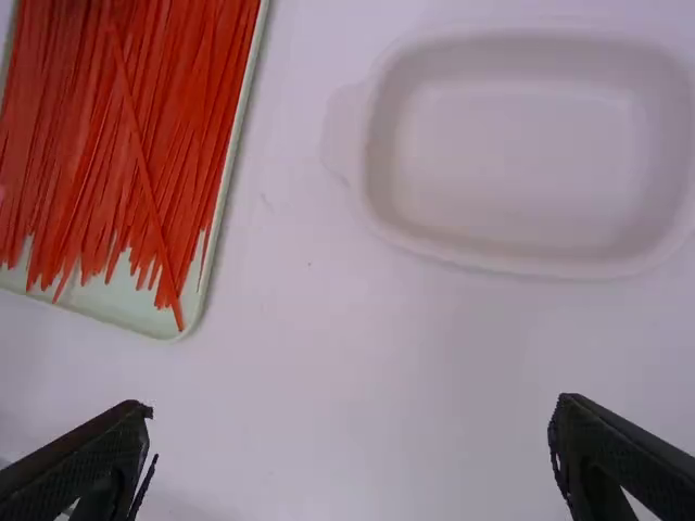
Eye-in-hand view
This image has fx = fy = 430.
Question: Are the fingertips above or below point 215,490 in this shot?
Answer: Above.

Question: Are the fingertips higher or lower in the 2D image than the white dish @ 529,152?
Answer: Lower.

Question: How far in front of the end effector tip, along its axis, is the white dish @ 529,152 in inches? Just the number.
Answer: 8.4

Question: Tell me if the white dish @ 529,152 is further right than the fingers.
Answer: Yes.

